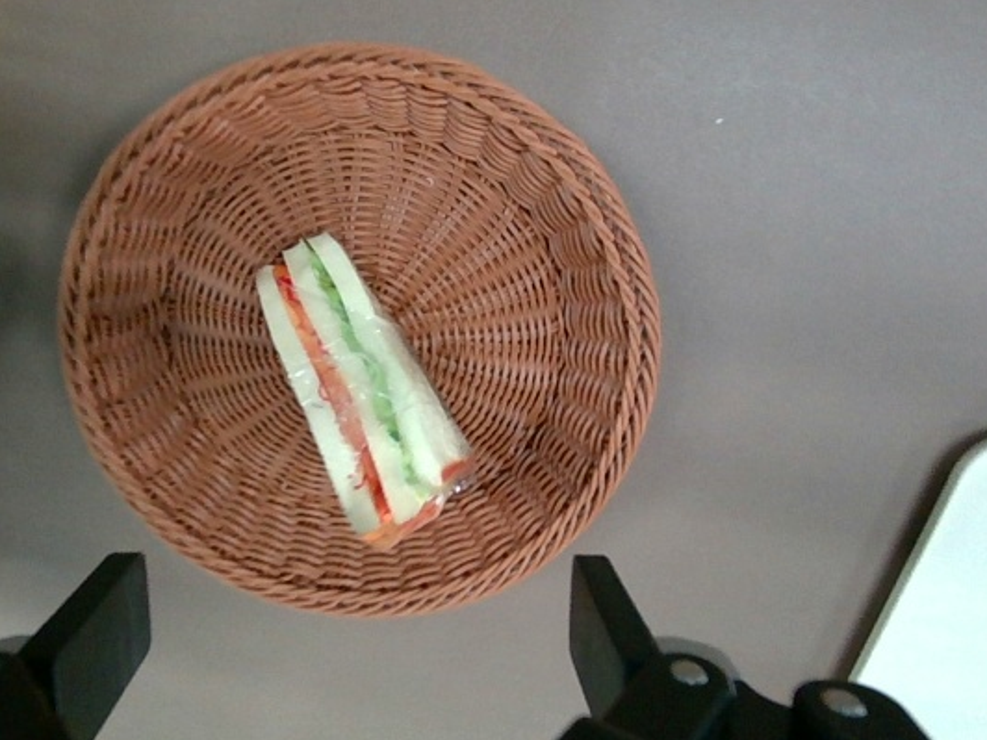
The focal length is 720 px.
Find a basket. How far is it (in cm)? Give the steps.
Pixel: (171, 212)
Edges: (60, 331), (659, 331)
Size in pixels = 659 - 60 = 599 px
Real size ≈ 29.0 cm
Distance = focal length * real size / size in pixels = 720 * 29.0 / 599 = 34.9 cm
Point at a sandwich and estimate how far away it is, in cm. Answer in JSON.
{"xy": [357, 392], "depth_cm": 31.3}
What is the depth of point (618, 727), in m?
0.09
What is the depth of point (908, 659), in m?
0.44
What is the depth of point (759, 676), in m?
0.46
